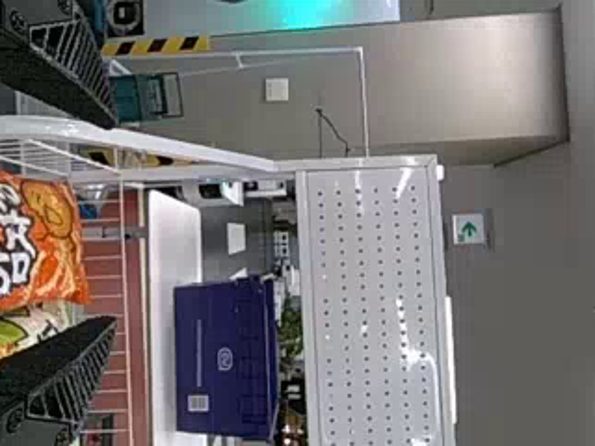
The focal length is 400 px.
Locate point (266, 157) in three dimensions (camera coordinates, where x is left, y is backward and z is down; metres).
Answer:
(0.176, -2.248, -0.369)

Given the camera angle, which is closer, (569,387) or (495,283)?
(569,387)

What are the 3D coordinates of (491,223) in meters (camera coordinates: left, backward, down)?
(-1.455, -3.110, 0.007)

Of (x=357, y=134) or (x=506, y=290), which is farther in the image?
(x=506, y=290)

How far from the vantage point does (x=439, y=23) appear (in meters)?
2.232

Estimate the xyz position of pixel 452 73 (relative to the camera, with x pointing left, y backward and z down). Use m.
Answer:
(-0.836, -2.220, -0.812)

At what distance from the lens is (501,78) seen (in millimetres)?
2214

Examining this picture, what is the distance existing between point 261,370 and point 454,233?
2.325 m

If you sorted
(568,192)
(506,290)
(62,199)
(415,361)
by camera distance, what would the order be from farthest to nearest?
1. (506,290)
2. (568,192)
3. (415,361)
4. (62,199)

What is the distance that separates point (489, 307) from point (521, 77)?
68.77 inches

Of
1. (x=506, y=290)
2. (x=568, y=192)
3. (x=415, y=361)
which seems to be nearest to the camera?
(x=415, y=361)

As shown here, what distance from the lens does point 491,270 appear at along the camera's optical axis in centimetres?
313.2

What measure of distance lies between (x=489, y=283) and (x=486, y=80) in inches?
63.63

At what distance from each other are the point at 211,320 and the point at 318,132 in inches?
49.85

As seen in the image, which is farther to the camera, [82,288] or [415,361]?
[415,361]

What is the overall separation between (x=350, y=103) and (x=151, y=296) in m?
1.536

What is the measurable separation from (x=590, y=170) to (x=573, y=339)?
0.904 m

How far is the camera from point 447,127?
2.211 metres

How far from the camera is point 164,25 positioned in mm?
2303

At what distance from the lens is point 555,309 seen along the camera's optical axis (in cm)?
238.2

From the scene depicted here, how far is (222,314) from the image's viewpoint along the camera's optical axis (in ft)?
4.521

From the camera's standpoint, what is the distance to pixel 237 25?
2.292 m

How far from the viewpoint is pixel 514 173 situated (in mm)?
2777
